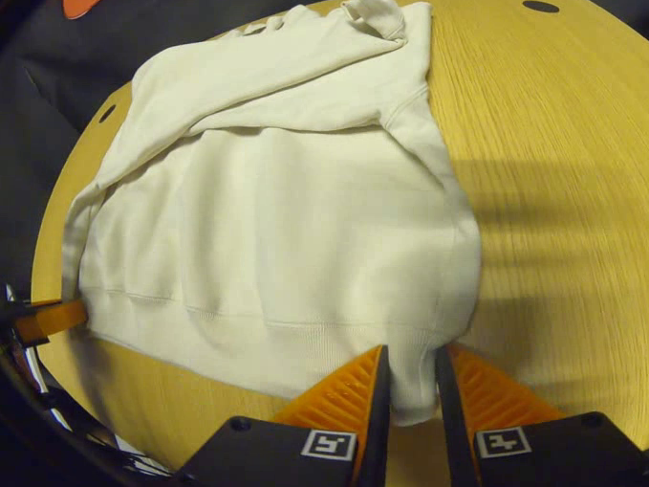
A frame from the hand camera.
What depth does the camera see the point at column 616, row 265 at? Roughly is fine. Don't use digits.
ten centimetres
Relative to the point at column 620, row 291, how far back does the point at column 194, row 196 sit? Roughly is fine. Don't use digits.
eleven centimetres
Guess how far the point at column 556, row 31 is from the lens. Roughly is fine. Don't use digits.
eighteen centimetres
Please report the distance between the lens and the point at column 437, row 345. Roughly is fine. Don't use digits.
thirteen centimetres
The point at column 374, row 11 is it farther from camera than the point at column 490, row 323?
yes
